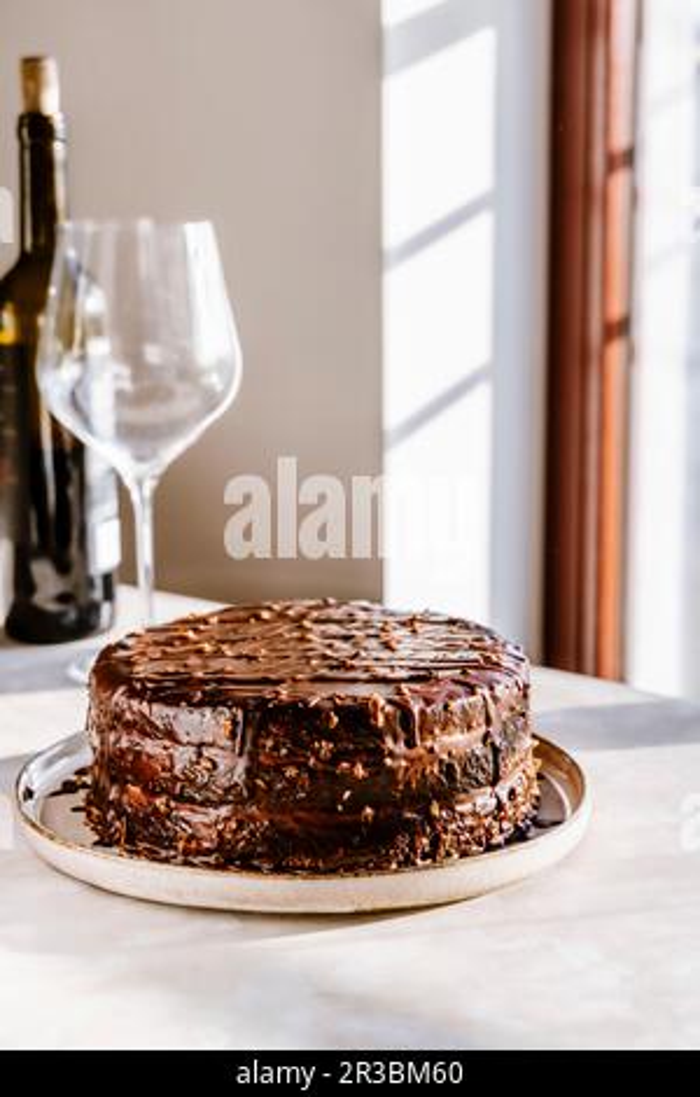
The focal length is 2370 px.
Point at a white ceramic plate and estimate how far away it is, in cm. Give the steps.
Pixel: (288, 890)
Endpoints: (31, 843), (568, 853)
Size in pixels = √((568 - 31)² + (853 - 843)²) = 537 px
Actual size ≈ 23.0 cm
Depth = focal length · actual size / size in pixels = 2370 · 23.0 / 537 = 101.5 cm
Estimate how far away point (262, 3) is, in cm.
154.9
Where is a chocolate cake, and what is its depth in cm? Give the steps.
Pixel: (311, 741)
Endpoints: (92, 741), (530, 736)
Size in pixels = √((530 - 92)² + (741 - 736)²) = 438 px
Actual size ≈ 19.1 cm
Depth = focal length · actual size / size in pixels = 2370 · 19.1 / 438 = 103.3 cm
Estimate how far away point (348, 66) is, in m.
1.51
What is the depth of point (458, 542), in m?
1.61
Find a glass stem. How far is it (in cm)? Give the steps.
Pixel: (145, 542)
Endpoints: (143, 479), (148, 624)
Size in pixels = √((148 - 143)² + (624 - 479)²) = 145 px
Actual size ≈ 7.9 cm
Depth = focal length · actual size / size in pixels = 2370 · 7.9 / 145 = 129.1 cm
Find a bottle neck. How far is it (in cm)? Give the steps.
Pixel: (40, 180)
Endpoints: (40, 253), (43, 115)
Size in pixels = √((43 - 40)² + (253 - 115)²) = 138 px
Actual size ≈ 7.8 cm
Depth = focal length · actual size / size in pixels = 2370 · 7.8 / 138 = 134.0 cm
